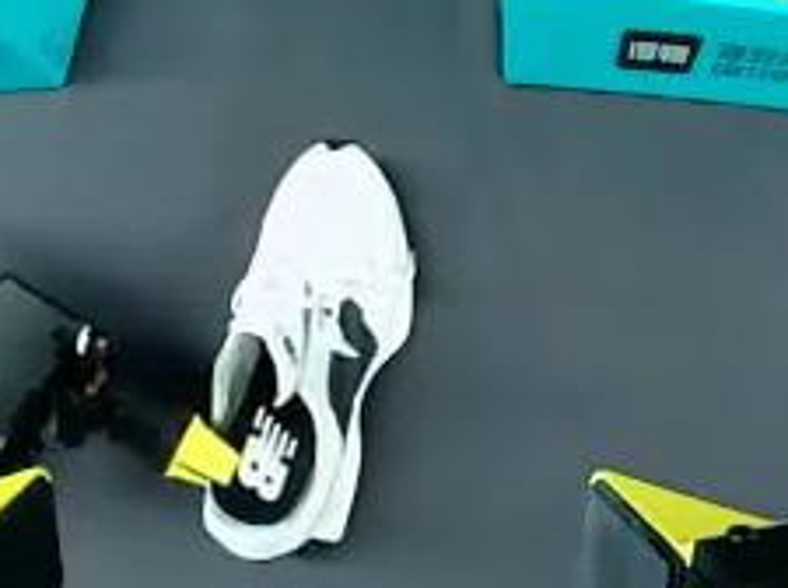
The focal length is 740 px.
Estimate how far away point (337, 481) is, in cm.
47.2
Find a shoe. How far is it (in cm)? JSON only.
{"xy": [320, 309], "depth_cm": 45.9}
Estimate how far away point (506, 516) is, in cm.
46.9
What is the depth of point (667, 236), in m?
0.492
